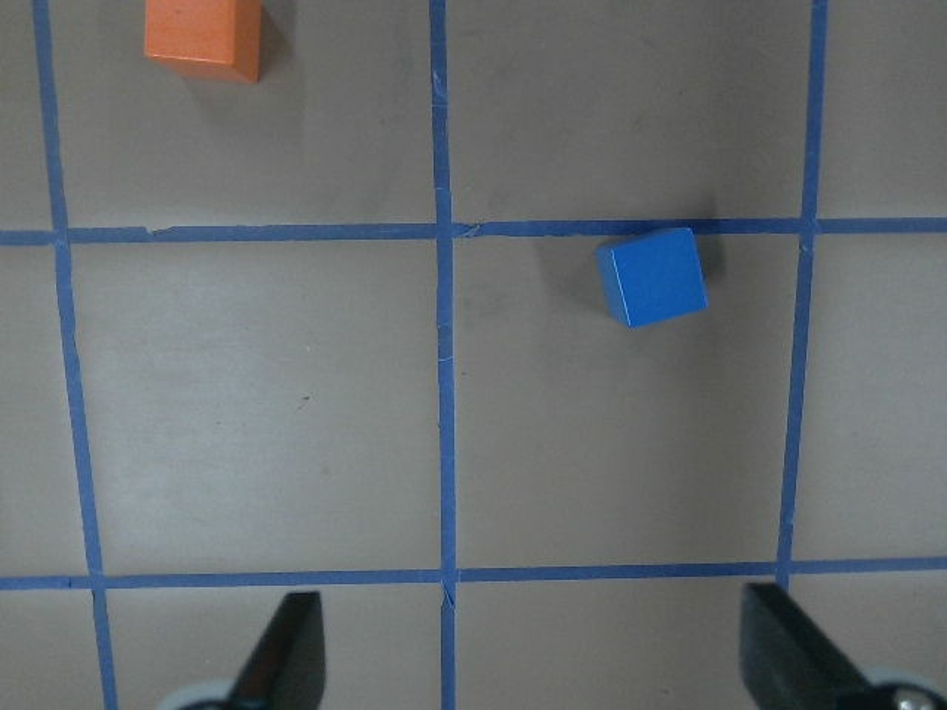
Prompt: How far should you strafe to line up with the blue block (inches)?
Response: 3.6 to the right

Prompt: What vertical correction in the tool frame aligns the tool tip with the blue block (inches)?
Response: 2.9 up

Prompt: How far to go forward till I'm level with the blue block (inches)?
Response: 10.0

